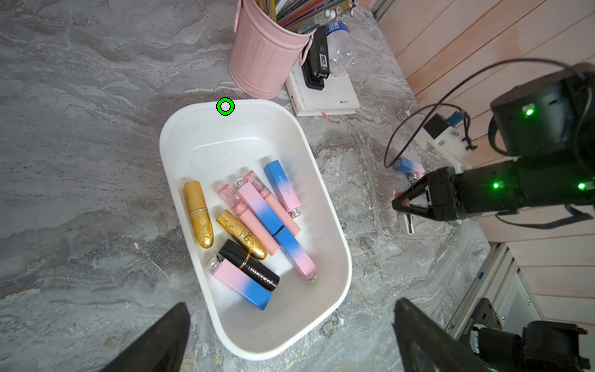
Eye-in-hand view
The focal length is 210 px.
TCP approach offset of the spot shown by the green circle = 19 cm
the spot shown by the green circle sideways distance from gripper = left by 7 cm
